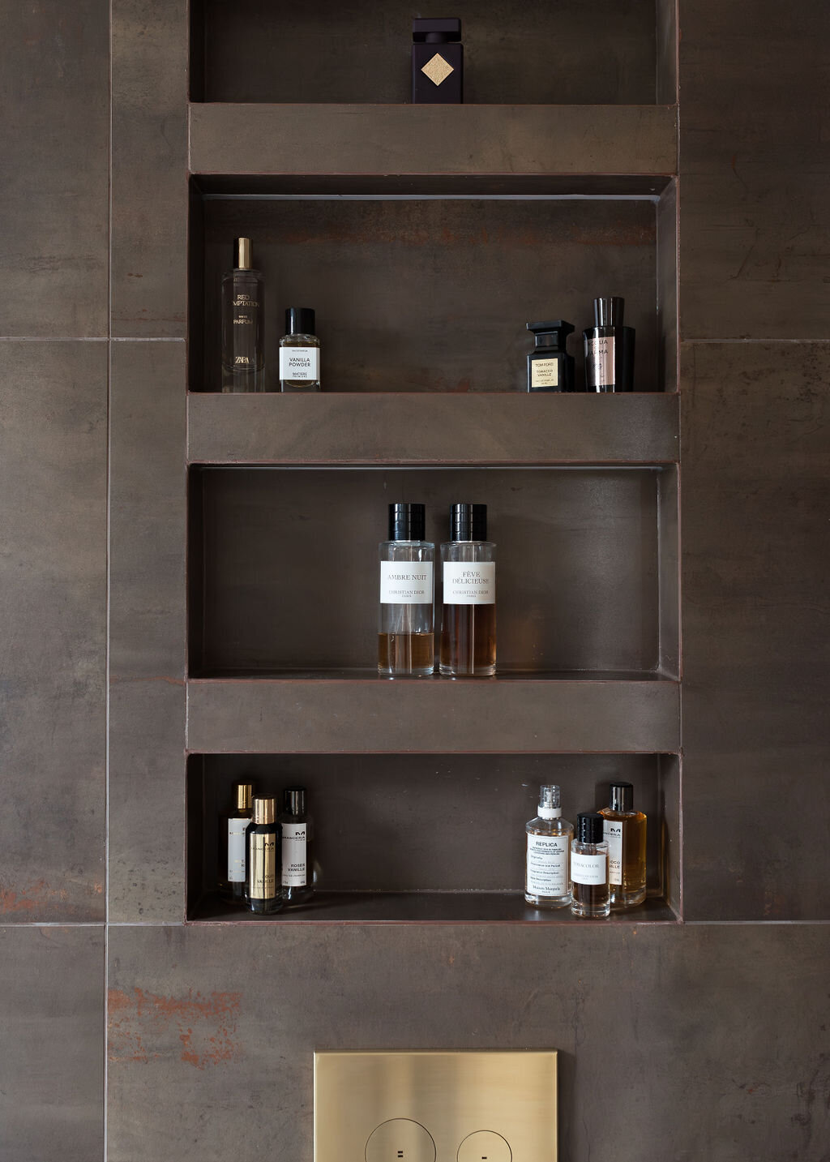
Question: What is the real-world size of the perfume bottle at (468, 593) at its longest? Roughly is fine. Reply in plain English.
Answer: close to 0.2 m

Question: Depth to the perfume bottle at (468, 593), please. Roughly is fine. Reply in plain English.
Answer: Approximately 1.4 m.

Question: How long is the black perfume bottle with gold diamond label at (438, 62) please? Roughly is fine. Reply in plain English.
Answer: It comes to about 0.1 m.

